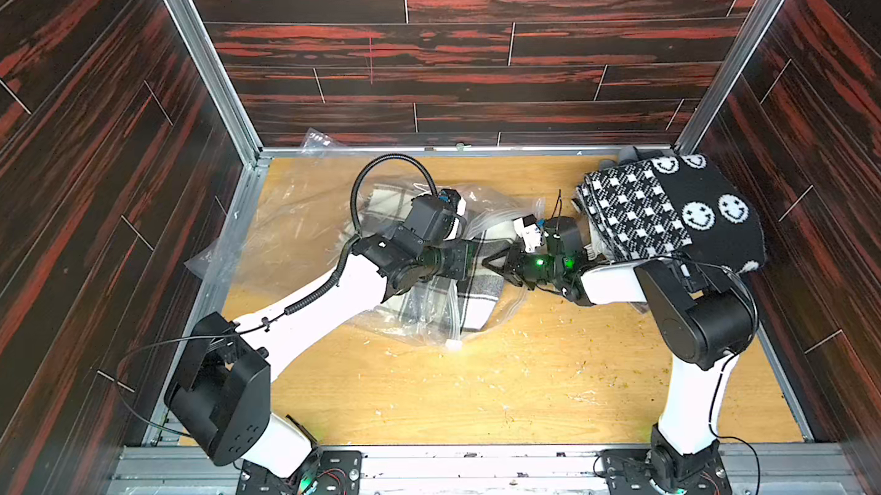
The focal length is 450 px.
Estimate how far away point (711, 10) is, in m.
0.941
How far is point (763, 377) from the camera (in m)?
0.850
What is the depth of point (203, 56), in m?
0.989
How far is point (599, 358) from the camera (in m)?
0.881
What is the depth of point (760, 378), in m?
0.846
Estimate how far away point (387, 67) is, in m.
1.040
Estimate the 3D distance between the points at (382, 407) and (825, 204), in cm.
86.8
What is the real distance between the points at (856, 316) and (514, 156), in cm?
76.8
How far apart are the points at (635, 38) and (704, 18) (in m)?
0.139
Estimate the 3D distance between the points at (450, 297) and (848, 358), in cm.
67.0
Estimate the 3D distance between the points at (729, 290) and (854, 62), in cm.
49.7
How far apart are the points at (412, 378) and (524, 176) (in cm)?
58.3
